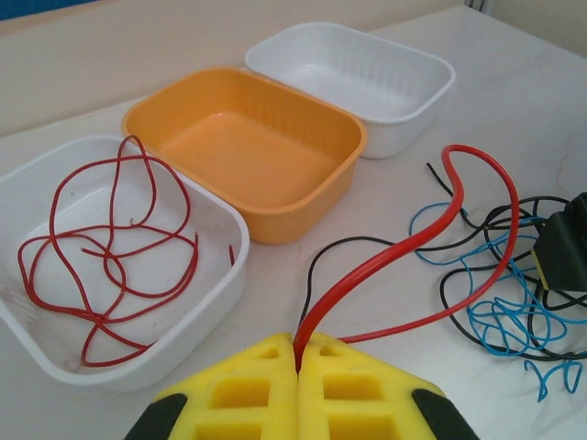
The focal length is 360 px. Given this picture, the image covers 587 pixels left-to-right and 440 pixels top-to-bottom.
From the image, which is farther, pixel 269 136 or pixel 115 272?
pixel 269 136

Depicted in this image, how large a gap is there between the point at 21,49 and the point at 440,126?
1.709 ft

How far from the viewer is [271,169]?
41.2cm

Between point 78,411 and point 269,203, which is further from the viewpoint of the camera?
point 269,203

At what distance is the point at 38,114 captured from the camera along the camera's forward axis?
0.484 metres

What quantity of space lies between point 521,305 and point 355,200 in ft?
0.576

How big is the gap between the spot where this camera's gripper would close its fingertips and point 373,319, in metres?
0.217

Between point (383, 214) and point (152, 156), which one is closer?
point (152, 156)

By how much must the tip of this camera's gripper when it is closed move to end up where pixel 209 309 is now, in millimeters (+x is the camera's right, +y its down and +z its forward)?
(-61, 28, 159)

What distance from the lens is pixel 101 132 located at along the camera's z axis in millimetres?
473

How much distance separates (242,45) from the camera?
56.0 centimetres

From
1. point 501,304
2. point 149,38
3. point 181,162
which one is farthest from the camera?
point 149,38

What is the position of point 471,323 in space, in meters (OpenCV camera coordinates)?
(0.144, 0.084, 0.289)

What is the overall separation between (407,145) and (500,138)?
122 mm

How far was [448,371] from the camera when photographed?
0.875ft

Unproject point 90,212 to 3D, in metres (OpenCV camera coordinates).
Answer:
(-0.214, -0.008, 0.376)

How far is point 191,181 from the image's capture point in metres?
0.314

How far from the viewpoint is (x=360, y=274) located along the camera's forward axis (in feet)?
0.279

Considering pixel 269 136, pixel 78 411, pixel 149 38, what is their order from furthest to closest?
pixel 149 38 → pixel 269 136 → pixel 78 411

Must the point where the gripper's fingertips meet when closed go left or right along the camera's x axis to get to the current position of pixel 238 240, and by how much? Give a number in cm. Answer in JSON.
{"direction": "left", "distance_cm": 4.7}

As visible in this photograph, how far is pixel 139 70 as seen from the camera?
510mm

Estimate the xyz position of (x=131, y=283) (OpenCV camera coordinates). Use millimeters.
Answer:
(-146, 58, 322)

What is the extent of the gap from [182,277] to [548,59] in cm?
62.2

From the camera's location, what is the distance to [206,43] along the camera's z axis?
532 mm

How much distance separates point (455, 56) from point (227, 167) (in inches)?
16.41

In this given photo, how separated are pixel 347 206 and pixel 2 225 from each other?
330mm

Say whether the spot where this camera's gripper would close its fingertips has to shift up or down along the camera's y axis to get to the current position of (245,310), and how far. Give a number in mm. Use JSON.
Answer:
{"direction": "down", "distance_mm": 42}
